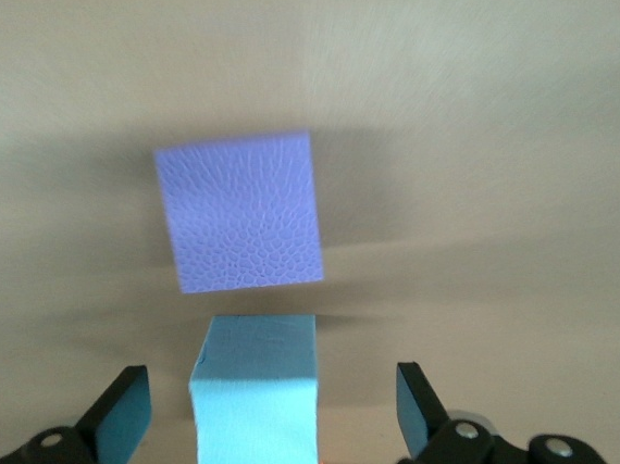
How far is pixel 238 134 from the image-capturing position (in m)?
0.210

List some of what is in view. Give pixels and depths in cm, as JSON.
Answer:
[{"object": "blue block", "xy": [256, 394], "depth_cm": 17.6}, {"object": "purple block", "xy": [240, 212], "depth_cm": 16.1}]

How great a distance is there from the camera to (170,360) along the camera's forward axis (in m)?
0.247

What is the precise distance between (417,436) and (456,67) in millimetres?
164

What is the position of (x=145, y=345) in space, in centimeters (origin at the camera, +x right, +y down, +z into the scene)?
(-9.6, 6.6, 24.3)

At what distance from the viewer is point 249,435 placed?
179 millimetres

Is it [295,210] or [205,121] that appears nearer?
[295,210]

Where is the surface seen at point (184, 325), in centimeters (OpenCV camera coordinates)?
(-7.2, 5.3, 24.0)

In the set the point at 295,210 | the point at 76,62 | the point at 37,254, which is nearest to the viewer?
the point at 295,210

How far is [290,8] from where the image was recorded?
0.193 meters

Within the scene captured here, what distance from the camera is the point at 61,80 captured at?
0.200 meters

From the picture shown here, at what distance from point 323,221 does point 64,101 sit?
0.143 m

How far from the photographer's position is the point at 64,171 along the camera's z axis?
213 mm

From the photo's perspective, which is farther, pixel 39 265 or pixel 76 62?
pixel 39 265

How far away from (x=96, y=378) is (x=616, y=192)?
12.20 inches

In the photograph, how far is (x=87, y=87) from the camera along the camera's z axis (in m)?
0.201

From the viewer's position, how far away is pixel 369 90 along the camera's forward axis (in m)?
0.205

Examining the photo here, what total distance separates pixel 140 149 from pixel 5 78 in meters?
0.072
